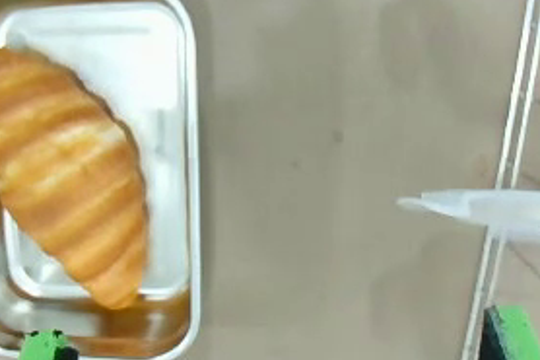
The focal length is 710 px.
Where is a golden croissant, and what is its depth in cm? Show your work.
Location: (65, 162)
Opposite edges: (17, 220), (116, 121)
Apparent size = √((116 - 17)² + (220 - 121)²) = 140 px
True size ≈ 6.9 cm
Distance = focal length · true size / apparent size = 710 · 6.9 / 140 = 35.0 cm
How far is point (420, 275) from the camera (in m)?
0.38
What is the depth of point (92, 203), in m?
0.34
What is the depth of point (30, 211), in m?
0.33
